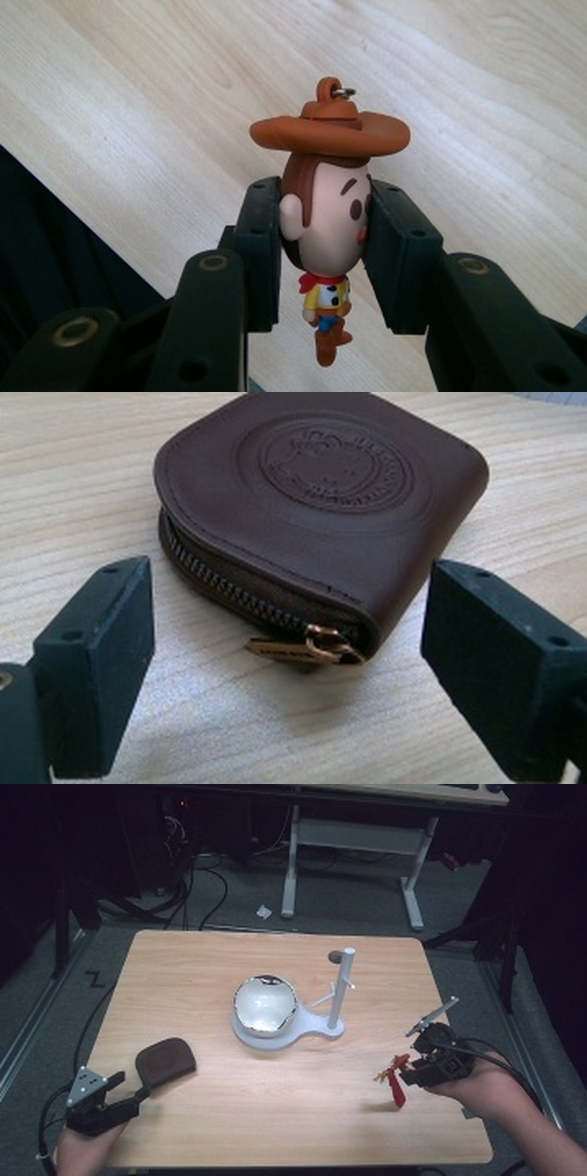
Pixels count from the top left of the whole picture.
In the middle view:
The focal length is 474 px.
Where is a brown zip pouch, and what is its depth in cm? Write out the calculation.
Location: (320, 493)
Edge pixels: (183, 432), (419, 586)
Span in pixels = √((419 - 183)² + (586 - 432)²) = 282 px
True span ≈ 8.3 cm
Depth = focal length · true span / span in pixels = 474 · 8.3 / 282 = 14.0 cm
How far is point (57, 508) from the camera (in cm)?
16.5
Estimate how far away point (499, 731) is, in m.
0.077
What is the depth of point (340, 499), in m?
0.137
